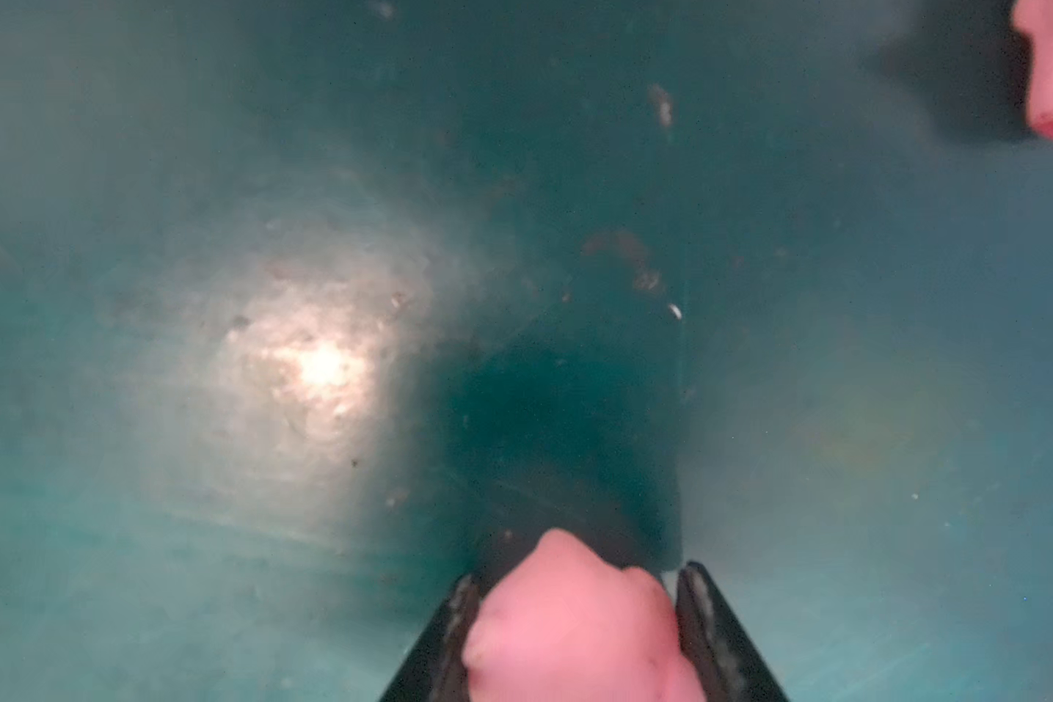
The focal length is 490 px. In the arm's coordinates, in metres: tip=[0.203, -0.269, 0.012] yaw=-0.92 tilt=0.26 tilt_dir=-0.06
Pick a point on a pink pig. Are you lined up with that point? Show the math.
Pink pig: at (571, 629)
Spot straight below the gripper: (577, 578)
Offset right in the picture ≈ -0.003 m
Offset up in the picture ≈ 0.002 m
Picture right, in the arm's axes = (cos(yaw), sin(yaw)) = (cos(-0.92), sin(-0.92)) = (0.606, -0.796)
Picture up, in the arm's axes = (-sin(yaw), cos(yaw)) = (0.796, 0.606)
Move = offset right × picture right + offset up × picture up = -0.003 × (0.606, -0.796) + 0.002 × (0.796, 0.606) = (0.000, 0.004) m
New position = tip + move = (0.203, -0.269) + (0.000, 0.004) = (0.203, -0.265) m
Length of the move = √(0.000² + 0.004²) = 0.004 m
Lined up (within 0.02 m)? 0.004 < 0.02, so yes
